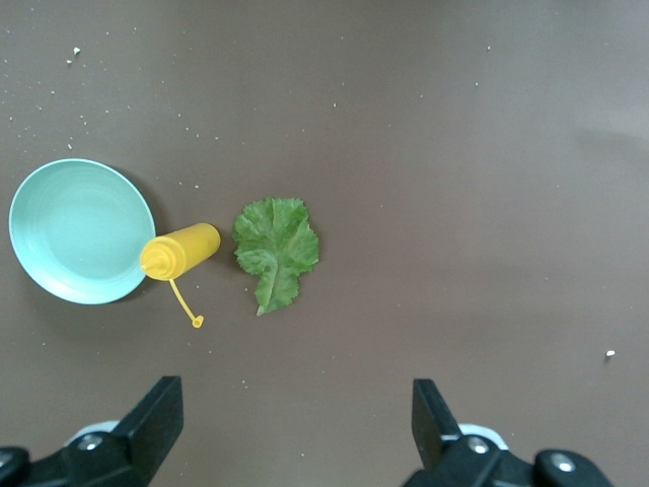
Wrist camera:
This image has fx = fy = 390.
(1) Suppose a toy car drives from the blue plate seen at <82, 225> straight to the photo's right side. Does it have to cross the middle of the photo?
Solution: yes
(2) Loading items starting from the right side of the image, is the yellow mustard bottle seen at <167, 256> loaded after or before the green lettuce leaf?
Solution: after
(3) If a plate must go to the left of both the green lettuce leaf and the yellow mustard bottle seen at <167, 256> in the image, which one must it go beside, the green lettuce leaf or the yellow mustard bottle seen at <167, 256>?
Solution: the yellow mustard bottle
